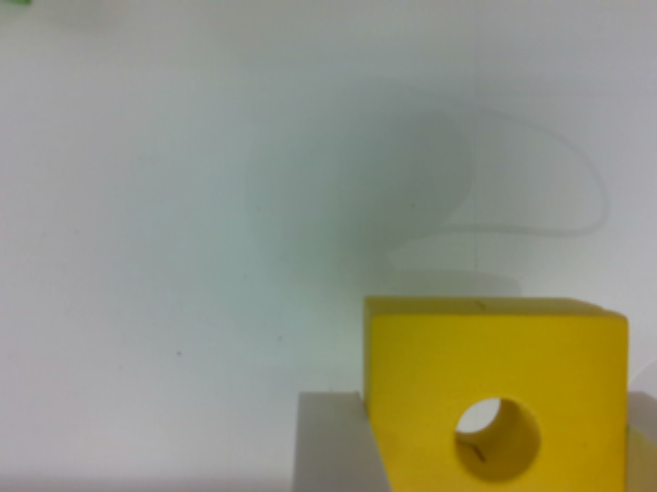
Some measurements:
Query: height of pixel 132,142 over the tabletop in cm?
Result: Its height is 0.0cm.
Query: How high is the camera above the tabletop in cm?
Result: The camera is at 19.3cm.
